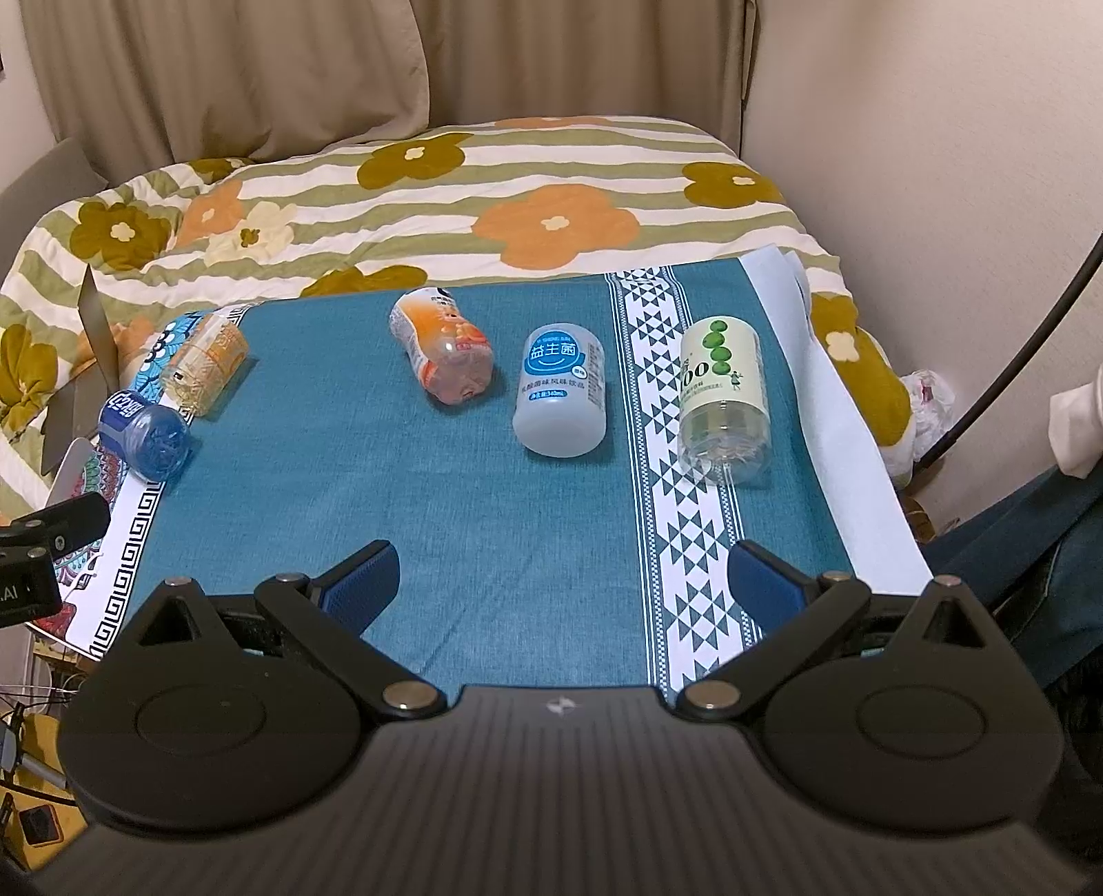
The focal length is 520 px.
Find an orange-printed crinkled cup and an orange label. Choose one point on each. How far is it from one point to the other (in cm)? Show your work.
Orange-printed crinkled cup: at (445, 352), depth ≈ 35.1 cm
Orange label: at (205, 360), depth ≈ 37.4 cm
Gap in the image plane ≈ 23.3 cm
Depth gap = 37.4 - 35.1 = 2.3 cm
Distance = √(gap in the image plane² + depth gap²) = √(23.3² + 2.3²) = 23.4 cm
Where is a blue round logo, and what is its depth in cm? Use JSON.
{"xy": [554, 351], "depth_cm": 33.8}
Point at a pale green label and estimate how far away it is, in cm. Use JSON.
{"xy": [724, 391], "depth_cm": 31.3}
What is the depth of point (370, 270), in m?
0.830
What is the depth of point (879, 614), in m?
0.076
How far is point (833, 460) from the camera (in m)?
0.294
